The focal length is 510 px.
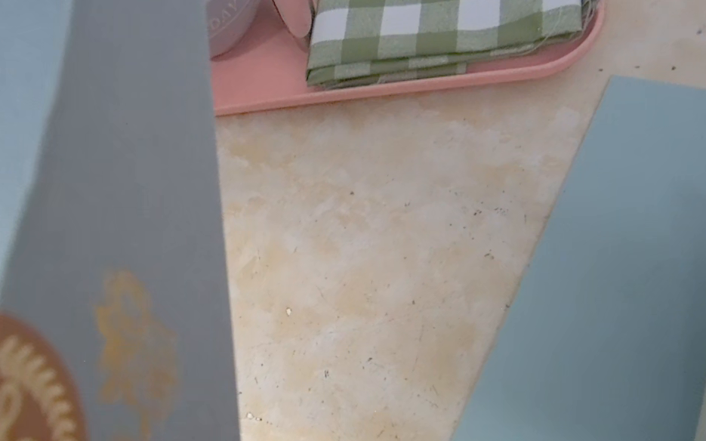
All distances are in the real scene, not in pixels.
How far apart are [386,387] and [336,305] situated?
2.14 inches

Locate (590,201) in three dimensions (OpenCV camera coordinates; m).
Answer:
(0.120, -0.006, 0.292)

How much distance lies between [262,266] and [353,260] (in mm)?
60

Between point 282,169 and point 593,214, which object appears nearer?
point 593,214

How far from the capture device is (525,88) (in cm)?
33.1

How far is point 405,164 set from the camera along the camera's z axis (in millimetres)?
329

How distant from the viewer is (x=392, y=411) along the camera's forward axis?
26.6cm

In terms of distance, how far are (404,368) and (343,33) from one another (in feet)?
0.685

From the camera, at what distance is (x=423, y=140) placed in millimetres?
333

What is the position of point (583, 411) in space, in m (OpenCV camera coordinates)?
(0.105, 0.085, 0.248)

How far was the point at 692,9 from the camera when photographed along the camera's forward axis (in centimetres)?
32.8

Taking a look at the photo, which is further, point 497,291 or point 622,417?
point 497,291

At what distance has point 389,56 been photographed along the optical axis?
0.344m

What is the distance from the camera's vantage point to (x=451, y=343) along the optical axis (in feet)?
0.903

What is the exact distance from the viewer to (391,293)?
0.969 feet

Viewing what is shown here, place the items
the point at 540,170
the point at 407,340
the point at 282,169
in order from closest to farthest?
1. the point at 407,340
2. the point at 540,170
3. the point at 282,169

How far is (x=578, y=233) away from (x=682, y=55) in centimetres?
10.8

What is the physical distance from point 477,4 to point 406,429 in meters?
0.241

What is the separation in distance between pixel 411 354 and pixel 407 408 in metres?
0.027

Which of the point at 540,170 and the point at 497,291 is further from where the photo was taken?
the point at 540,170

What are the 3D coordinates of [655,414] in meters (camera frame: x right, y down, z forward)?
(0.132, 0.083, 0.242)

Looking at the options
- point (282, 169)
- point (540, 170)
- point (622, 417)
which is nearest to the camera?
point (622, 417)

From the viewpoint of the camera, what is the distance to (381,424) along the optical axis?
26.4 centimetres
